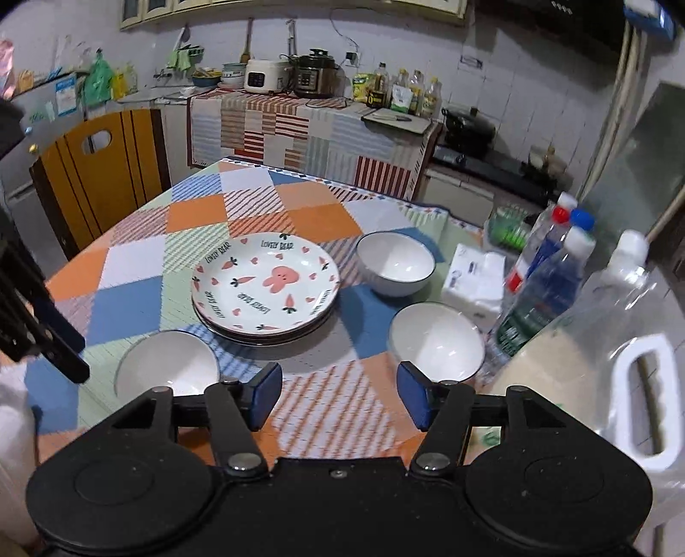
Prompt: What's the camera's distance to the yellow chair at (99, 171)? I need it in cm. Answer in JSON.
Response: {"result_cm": 60.6}

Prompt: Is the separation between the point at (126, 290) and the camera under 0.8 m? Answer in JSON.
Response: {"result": true}

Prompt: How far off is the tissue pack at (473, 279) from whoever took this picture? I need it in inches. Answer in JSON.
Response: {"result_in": 17.7}

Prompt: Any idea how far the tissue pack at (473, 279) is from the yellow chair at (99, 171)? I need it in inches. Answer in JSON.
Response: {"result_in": 35.0}

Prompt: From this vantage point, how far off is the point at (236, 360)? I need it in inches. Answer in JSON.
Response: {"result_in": 14.8}

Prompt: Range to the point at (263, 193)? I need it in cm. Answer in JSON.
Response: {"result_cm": 67.5}

